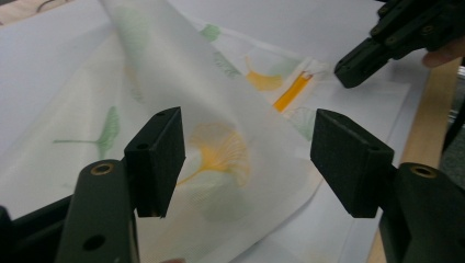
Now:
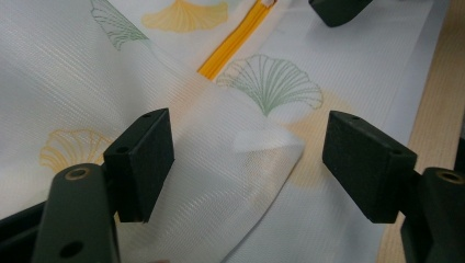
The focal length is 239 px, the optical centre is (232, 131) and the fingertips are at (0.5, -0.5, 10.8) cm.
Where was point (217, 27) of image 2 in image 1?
[275, 90]
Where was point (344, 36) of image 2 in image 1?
[354, 99]
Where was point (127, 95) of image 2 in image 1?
[235, 116]
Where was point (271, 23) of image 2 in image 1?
[309, 89]
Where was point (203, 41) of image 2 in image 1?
[267, 97]
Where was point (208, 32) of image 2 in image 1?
[270, 92]
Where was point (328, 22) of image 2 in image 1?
[346, 84]
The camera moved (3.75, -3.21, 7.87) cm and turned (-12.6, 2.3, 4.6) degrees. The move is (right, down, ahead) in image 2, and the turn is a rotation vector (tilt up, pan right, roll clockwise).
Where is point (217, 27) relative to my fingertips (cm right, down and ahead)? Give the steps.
Same point in image 1: (275, 90)
Lens distortion: small
With the camera's turn undone = (275, 90) rotated by (12.6, -2.3, -4.6) degrees = (262, 30)
Disparity in x = 262 - 217 = 45 px
Pixels from centre = 262 - 232 = 30 px
Depth = (focal length * move right - pixels from centre * move ahead) / disparity = (239 * 3.75 - 30 * 7.87) / 45 = (896.25 - 236.1) / 45 = 660.15 / 45 = 14.7 cm
Right of the camera = (x - centre x) * depth / focal length = (217 - 232) * 14.7 / 239 = -0.9 cm
Down from the camera = (y - centre y) * depth / focal length = (27 - 131) * 14.7 / 239 = -6.4 cm
From the fingertips = (right, down, depth) - fingertips = (-0.9, -6.4, 14.7) - (0.5, -0.5, 10.8) = (-1.4, -5.9, 3.9) cm
Between the fingers? no
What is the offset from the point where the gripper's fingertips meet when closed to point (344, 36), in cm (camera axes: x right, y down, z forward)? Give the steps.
Same point in image 1: (354, 99)
Lens distortion: small
With the camera's turn undone = (354, 99) rotated by (12.6, -2.3, -4.6) degrees = (344, 34)
Disparity in y = 34 - 36 = -2 px, too small to triangulate
Depth ~ 14.4 cm
Right of the camera = (x - centre x) * depth / focal length = (344 - 232) * 14.4 / 239 = 6.7 cm
Down from the camera = (y - centre y) * depth / focal length = (36 - 131) * 14.4 / 239 = -5.7 cm
From the fingertips = (right, down, depth) - fingertips = (6.7, -5.7, 14.4) - (0.5, -0.5, 10.8) = (6.2, -5.2, 3.6) cm
Between the fingers? no
